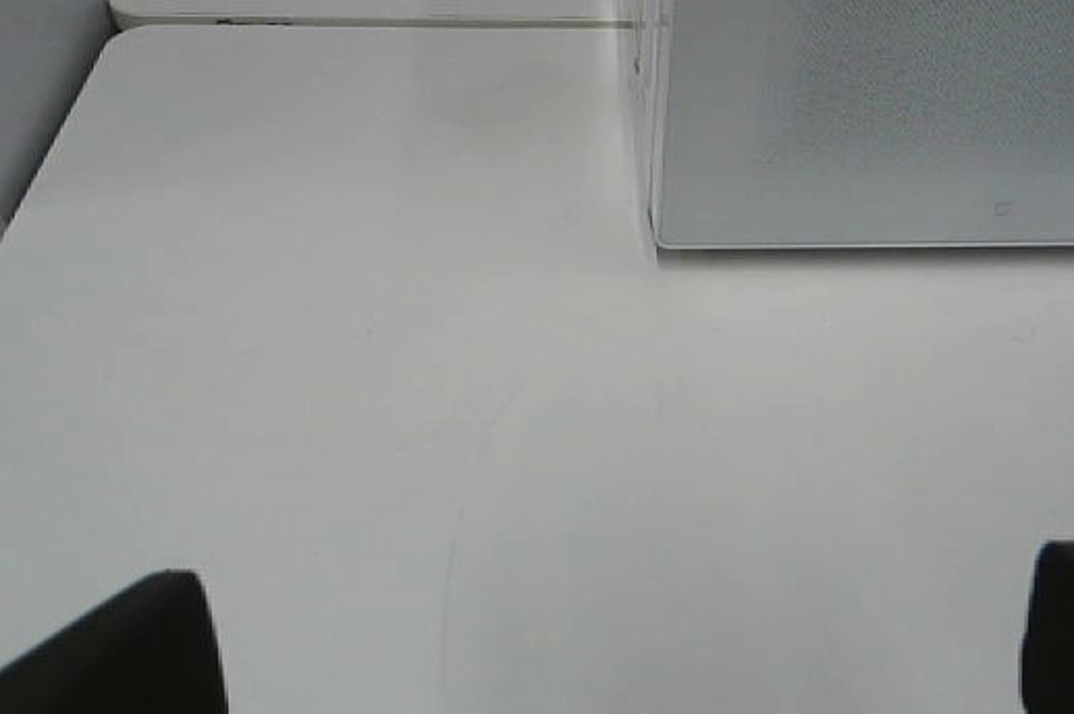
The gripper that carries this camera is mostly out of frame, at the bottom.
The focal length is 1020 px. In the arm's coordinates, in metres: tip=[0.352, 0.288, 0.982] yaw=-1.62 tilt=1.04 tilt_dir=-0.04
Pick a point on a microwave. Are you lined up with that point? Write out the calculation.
Microwave: pixel (829, 106)
Going straight down, the gripper lands: below the image
Gap right in the image ≈ 0.095 m
Gap up in the image ≈ 0.345 m
Image right, in the arm's axes = (cos(yaw), sin(yaw)) = (cos(-1.62), sin(-1.62)) = (-0.049, -0.999)
Image up, in the arm's axes = (-sin(yaw), cos(yaw)) = (0.999, -0.049)
Move = gap right × image right + gap up × image up = 0.095 × (-0.049, -0.999) + 0.345 × (0.999, -0.049) = (0.340, -0.112) m
Goal = tip + move = (0.352, 0.288) + (0.340, -0.112) = (0.692, 0.176) m
Distance to move = √(0.340² + (-0.112)²) = 0.358 m
Lined up (within 0.02 m)? 0.358 ≥ 0.02, so no
